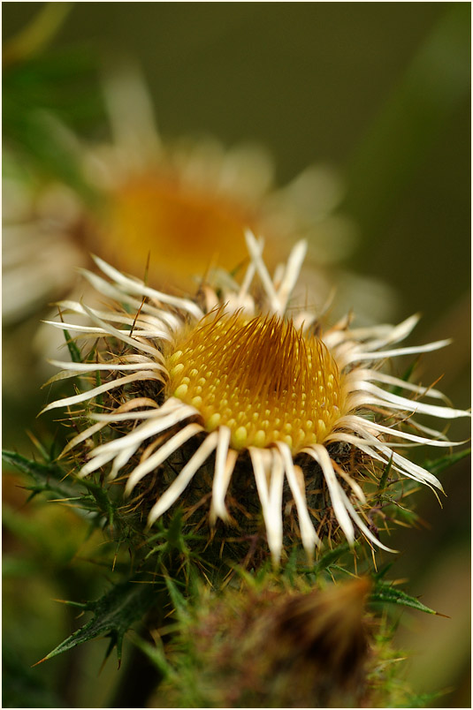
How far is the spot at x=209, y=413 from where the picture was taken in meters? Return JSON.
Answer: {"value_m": 0.087}
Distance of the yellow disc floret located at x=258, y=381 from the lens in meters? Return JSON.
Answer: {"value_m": 0.089}
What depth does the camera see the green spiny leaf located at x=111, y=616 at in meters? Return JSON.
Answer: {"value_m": 0.086}
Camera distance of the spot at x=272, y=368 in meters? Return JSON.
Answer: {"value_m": 0.089}
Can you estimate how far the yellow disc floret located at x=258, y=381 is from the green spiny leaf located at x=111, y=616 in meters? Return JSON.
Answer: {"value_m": 0.023}
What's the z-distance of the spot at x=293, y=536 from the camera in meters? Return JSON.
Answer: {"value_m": 0.084}
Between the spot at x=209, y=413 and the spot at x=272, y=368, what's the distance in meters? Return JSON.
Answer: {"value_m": 0.007}
